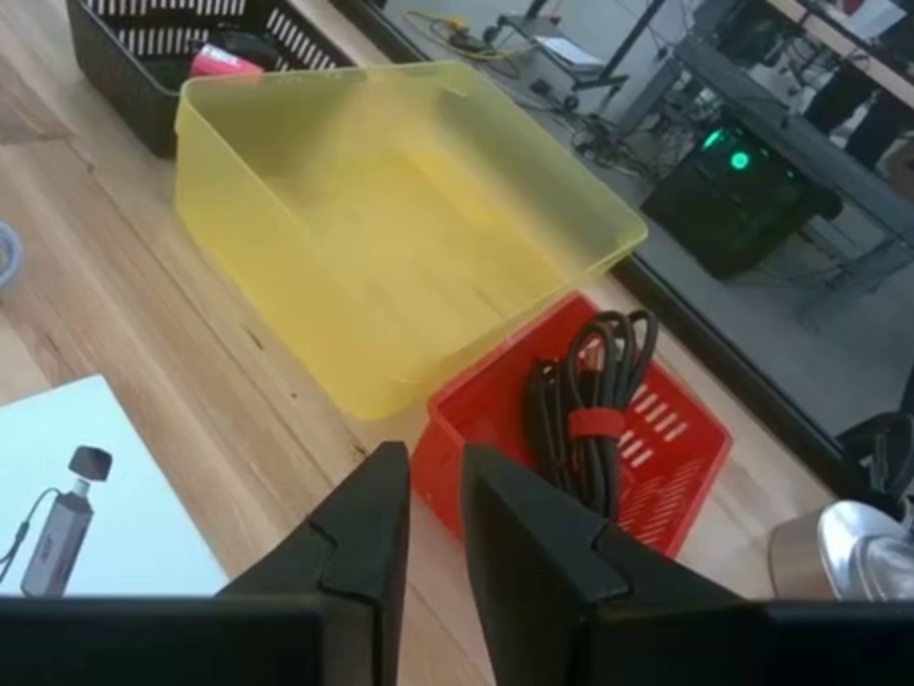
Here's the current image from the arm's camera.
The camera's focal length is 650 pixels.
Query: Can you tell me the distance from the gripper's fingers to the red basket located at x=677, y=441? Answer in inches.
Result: 11.2
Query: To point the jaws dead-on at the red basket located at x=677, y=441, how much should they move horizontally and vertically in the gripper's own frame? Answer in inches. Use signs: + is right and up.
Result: 6.0, -4.4
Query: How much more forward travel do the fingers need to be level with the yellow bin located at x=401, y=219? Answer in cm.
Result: 34.3
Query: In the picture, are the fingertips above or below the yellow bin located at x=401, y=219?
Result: below
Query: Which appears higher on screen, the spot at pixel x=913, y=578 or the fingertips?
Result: the fingertips
